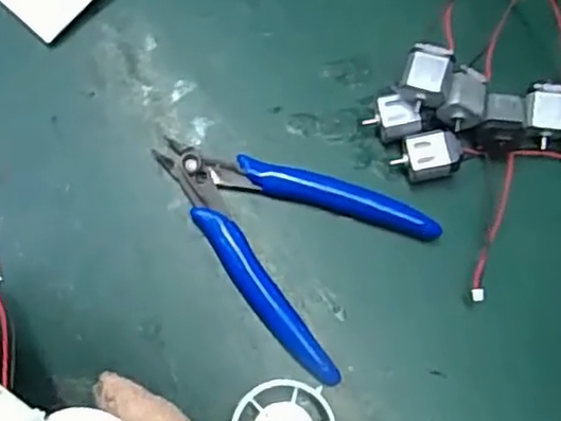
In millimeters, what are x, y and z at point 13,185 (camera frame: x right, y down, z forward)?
(-114, -11, 308)

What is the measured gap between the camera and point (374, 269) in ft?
1.003

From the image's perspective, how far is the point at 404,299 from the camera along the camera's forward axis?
30.2 centimetres

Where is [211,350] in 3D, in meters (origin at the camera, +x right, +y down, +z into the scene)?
(-0.028, 0.057, 0.291)

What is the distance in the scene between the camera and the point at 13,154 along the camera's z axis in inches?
12.30

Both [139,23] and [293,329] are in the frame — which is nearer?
[293,329]

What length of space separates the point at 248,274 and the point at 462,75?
12.2 centimetres

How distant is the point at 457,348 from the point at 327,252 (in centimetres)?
6.6

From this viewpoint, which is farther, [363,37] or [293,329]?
[363,37]

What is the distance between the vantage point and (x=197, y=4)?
0.332 metres

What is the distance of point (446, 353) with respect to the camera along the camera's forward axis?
0.294m

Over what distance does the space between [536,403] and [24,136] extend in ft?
0.794

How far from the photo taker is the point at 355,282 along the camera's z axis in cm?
30.4

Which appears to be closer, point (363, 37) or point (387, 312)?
point (387, 312)

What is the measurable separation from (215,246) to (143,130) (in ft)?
0.204

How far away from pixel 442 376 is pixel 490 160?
97mm

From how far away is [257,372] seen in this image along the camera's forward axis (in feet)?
0.943

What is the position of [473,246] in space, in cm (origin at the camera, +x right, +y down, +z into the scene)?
(8.2, 1.5, 30.7)

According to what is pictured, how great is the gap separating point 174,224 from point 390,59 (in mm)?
122

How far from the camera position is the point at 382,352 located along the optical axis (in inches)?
11.61

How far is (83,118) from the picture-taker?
316mm
